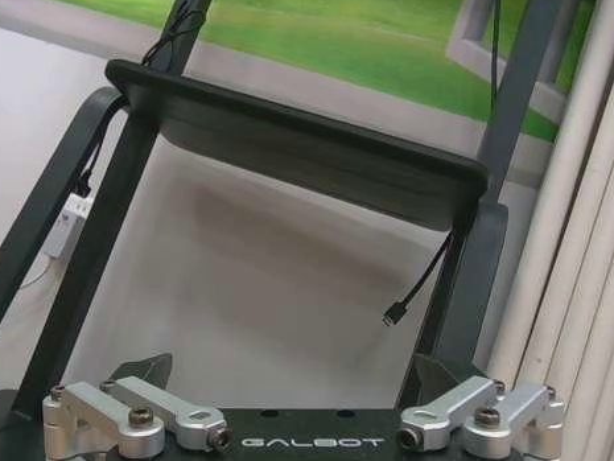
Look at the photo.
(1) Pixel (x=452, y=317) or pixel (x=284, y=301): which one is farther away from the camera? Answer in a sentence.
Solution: For pixel (x=452, y=317) versus pixel (x=284, y=301), the deeper object is pixel (x=284, y=301).
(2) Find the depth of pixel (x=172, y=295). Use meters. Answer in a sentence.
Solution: From where the picture was taken, pixel (x=172, y=295) is about 0.865 metres away.
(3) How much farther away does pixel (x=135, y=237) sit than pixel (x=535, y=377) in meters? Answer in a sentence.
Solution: How much farther pixel (x=135, y=237) is than pixel (x=535, y=377) from the camera: 0.211 metres.
